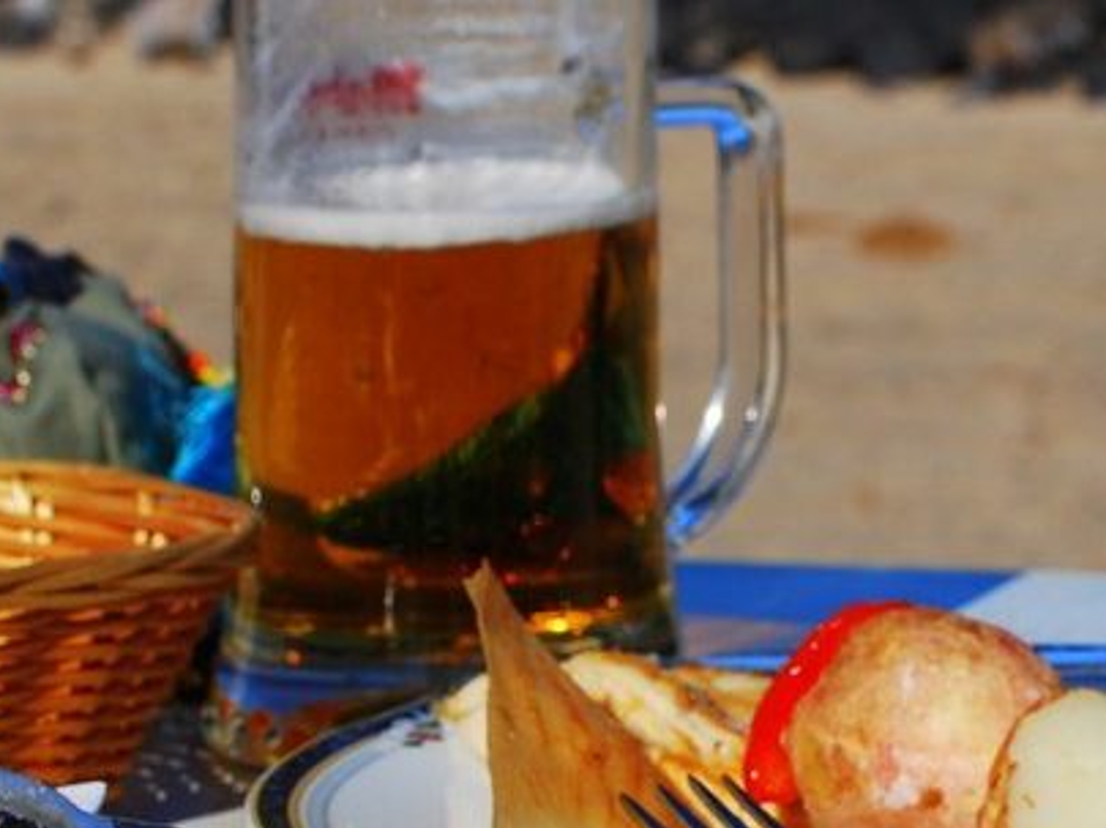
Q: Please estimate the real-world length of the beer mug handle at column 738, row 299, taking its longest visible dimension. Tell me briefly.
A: Somewhere around 4.2 inches.
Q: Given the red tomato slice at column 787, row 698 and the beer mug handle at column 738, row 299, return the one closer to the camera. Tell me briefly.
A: The red tomato slice is nearer the lens.
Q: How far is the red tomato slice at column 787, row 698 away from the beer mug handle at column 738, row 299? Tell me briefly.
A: About 8.9 inches, straight-line.
